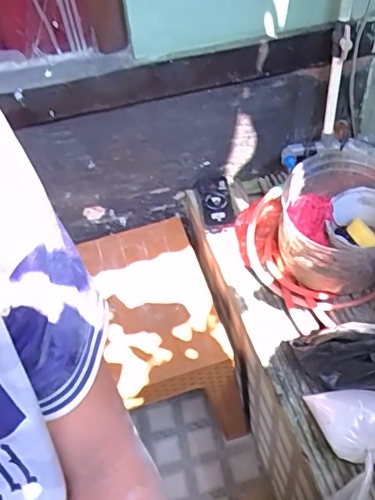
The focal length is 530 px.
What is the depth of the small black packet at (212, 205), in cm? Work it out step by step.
Endpoints: (209, 176), (219, 226)
Real size ≈ 12.6 cm
Size in the image = √((219 - 209)² + (226 - 176)²) = 51 px
Depth = focal length · real size / size in the image = 530 · 12.6 / 51 = 130.9 cm
